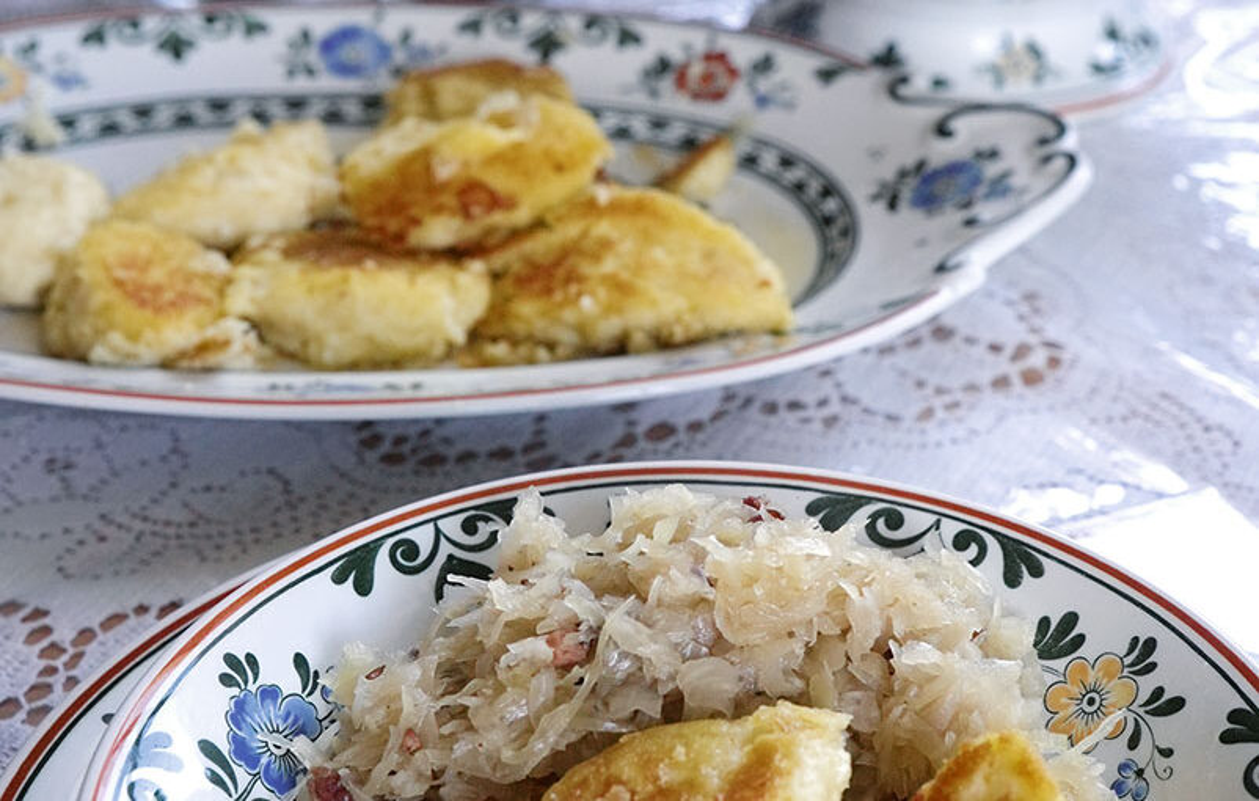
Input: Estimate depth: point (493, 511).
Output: 426 mm.
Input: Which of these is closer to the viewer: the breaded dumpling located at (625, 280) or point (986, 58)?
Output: The breaded dumpling located at (625, 280).
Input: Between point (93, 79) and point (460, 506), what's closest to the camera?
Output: Point (460, 506).
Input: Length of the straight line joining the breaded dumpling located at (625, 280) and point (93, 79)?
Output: 227 mm.
